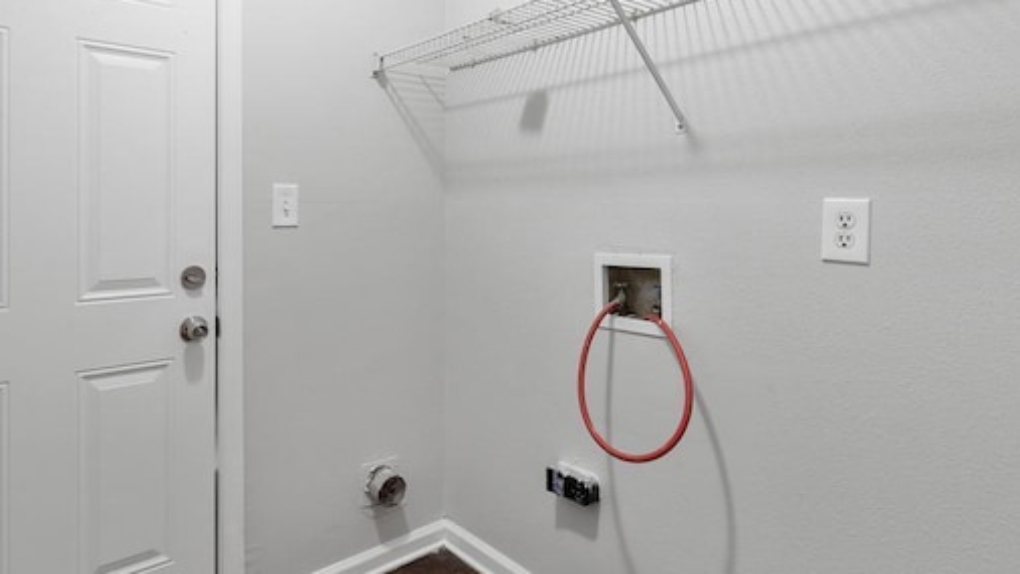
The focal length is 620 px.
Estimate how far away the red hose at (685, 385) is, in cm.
139.3
